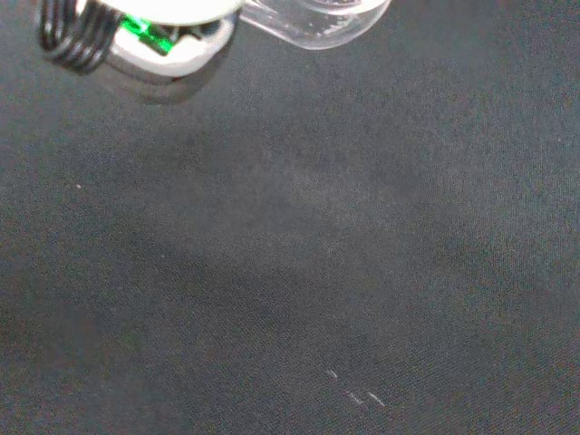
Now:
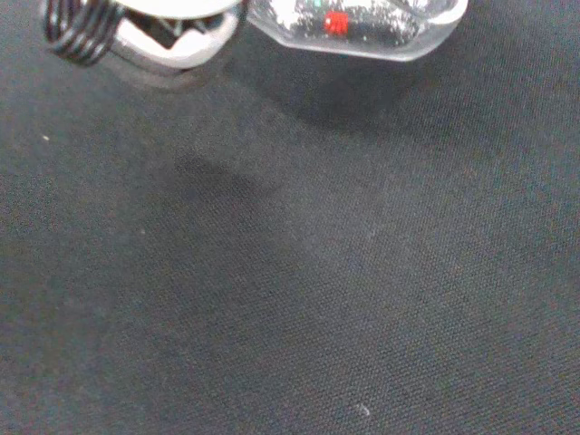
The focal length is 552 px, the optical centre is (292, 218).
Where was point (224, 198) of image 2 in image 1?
[221, 227]
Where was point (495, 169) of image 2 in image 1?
[416, 199]
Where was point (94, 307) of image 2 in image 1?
[131, 315]
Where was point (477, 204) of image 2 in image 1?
[404, 225]
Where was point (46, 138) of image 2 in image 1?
[79, 186]
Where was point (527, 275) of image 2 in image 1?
[441, 275]
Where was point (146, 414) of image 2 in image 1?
[179, 390]
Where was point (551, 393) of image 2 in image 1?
[460, 356]
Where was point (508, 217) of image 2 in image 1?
[426, 234]
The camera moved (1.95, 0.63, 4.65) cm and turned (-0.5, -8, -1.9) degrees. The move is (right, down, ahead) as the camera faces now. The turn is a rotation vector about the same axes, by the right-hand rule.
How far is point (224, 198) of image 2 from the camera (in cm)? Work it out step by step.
In image 1: (221, 227)
Lens distortion: small
With the camera's turn undone = (221, 227) rotated by (0.5, 8, 1.9) degrees = (298, 221)
Shift in x = 298 - 224 = 74 px
Pixels from centre = 298 - 292 = 6 px
Depth = (focal length * move right - pixels from centre * move ahead) / shift = (552 * 1.95 - 6 * 4.65) / 74 = (1076.4 - 27.9) / 74 = 1048.5 / 74 = 14.2 cm
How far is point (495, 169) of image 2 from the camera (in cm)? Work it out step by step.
In image 1: (416, 199)
Lens distortion: small
With the camera's turn undone = (416, 199) rotated by (0.5, 8, 1.9) degrees = (501, 199)
Shift in y = 199 - 169 = 30 px
Pixels from centre = 199 - 218 = -19 px
Depth = (focal length * move down - pixels from centre * move ahead) / shift = (552 * 0.63 - (-19) * 4.65) / 30 = (347.76 - (-88.35)) / 30 = 436.11 / 30 = 14.5 cm
